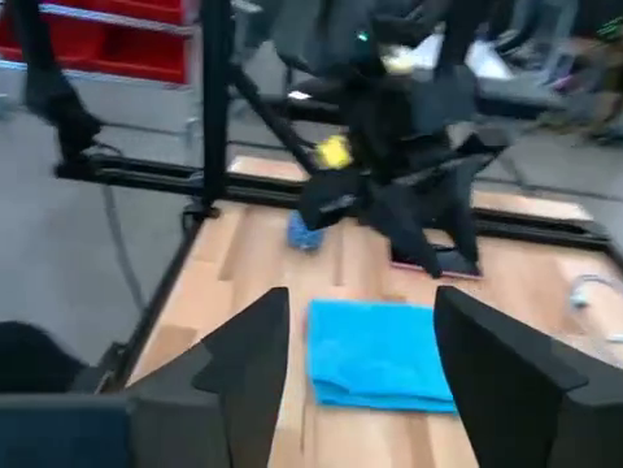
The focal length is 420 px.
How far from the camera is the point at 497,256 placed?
0.72 m

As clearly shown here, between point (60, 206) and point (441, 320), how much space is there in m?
2.48

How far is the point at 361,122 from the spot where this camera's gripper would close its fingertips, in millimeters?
258

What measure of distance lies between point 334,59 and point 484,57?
115.7 cm

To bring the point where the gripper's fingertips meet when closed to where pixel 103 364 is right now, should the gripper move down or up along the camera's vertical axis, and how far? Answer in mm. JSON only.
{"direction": "down", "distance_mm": 104}

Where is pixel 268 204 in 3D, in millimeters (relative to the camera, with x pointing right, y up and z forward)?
(-78, 53, 770)

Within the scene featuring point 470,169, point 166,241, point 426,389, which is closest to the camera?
point 470,169

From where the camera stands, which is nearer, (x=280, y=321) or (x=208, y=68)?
(x=280, y=321)

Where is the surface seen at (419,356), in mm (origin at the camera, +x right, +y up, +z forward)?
(134, -151, 514)

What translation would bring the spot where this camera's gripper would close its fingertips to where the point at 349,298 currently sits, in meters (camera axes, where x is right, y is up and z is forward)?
(0.040, -0.072, 0.488)

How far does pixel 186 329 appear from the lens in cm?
51.7

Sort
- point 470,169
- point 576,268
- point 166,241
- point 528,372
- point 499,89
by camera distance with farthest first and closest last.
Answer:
point 166,241 > point 499,89 > point 576,268 > point 470,169 > point 528,372

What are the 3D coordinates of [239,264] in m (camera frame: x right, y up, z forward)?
(-0.106, -0.045, 0.630)

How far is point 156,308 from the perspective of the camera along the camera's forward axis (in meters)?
0.54

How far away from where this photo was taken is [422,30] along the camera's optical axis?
0.35 m

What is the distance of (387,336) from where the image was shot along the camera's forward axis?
1.768 ft

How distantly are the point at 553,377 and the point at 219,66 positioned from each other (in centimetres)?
65.6

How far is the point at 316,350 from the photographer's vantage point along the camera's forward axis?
1.659 ft

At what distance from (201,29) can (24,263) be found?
167.9cm

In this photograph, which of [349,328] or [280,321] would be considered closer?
[280,321]

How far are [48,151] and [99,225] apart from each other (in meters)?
0.94

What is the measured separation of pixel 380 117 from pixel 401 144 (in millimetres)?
28

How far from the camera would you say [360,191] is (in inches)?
12.84

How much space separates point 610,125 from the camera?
4.30m

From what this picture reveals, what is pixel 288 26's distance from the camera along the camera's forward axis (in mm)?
306

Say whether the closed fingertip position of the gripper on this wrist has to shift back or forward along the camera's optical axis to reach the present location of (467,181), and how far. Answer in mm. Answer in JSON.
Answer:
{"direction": "forward", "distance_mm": 230}

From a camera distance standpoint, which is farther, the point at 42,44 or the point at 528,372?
the point at 42,44
